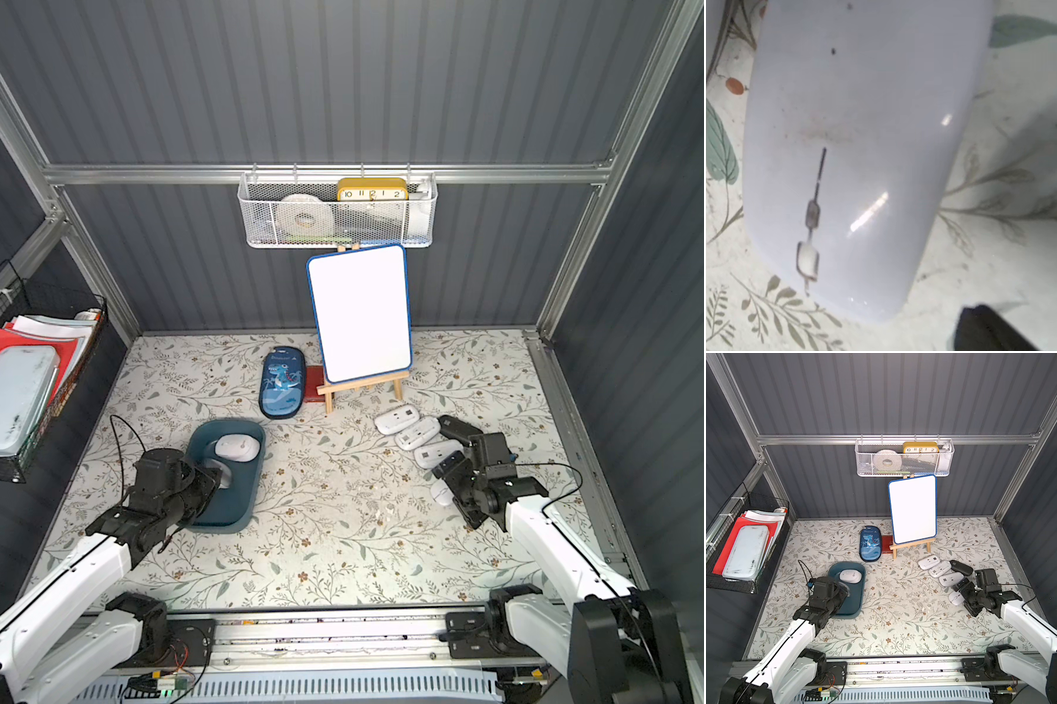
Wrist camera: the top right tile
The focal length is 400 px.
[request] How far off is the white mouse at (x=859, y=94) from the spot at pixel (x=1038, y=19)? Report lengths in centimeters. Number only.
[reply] 4.4
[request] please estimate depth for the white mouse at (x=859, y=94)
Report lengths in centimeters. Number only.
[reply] 9.6
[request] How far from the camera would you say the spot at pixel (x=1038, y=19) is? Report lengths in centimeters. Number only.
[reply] 10.1
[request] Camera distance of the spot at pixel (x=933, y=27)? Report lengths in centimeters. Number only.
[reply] 8.9
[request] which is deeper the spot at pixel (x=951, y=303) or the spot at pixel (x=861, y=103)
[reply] spot at pixel (x=951, y=303)
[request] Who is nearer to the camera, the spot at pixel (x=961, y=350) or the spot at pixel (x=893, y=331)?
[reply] spot at pixel (x=961, y=350)
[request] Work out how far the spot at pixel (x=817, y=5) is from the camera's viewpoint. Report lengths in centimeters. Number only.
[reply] 9.3
